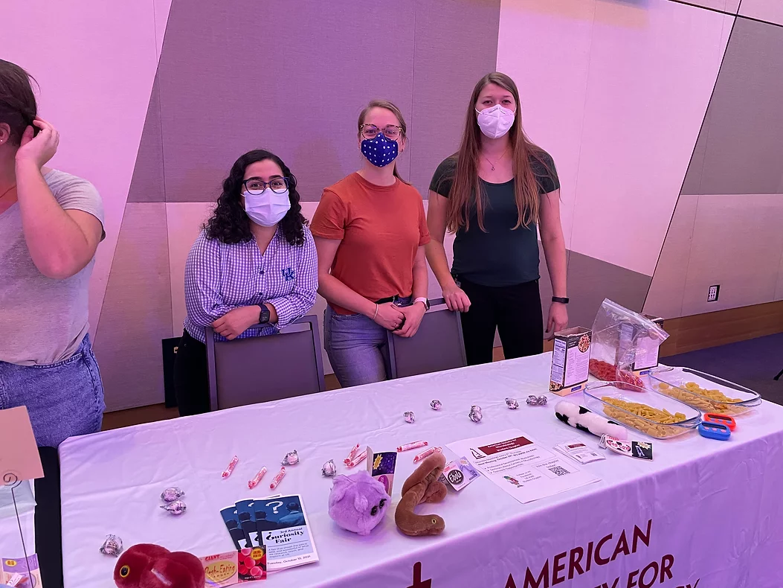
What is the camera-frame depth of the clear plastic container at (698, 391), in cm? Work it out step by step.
Edge pixels: (649, 373), (751, 408)
Actual size across the line of sight ≈ 31.8 cm
Size in the image = sqrt((751 - 649)^2 + (408 - 373)^2) = 108 px
Focal length ≈ 550 px
Depth = focal length * actual size / size in the image = 550 * 31.8 / 108 = 161.9 cm
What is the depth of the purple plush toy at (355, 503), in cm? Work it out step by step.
Edge pixels: (359, 470), (359, 534)
Actual size across the line of sight ≈ 11.1 cm
Size in the image = 534 - 470 = 64 px
Depth = focal length * actual size / size in the image = 550 * 11.1 / 64 = 95.4 cm
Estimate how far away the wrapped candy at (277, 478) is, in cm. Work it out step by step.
Edge pixels: (285, 468), (269, 489)
Actual size across the line of sight ≈ 5.4 cm
Size in the image = sqrt((285 - 269)^2 + (489 - 468)^2) = 26 px
Depth = focal length * actual size / size in the image = 550 * 5.4 / 26 = 114.2 cm
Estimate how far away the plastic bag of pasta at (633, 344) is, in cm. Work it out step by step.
Edge pixels: (631, 310), (603, 381)
Actual size across the line of sight ≈ 23.6 cm
Size in the image = sqrt((631 - 603)^2 + (381 - 310)^2) = 76 px
Depth = focal length * actual size / size in the image = 550 * 23.6 / 76 = 170.8 cm
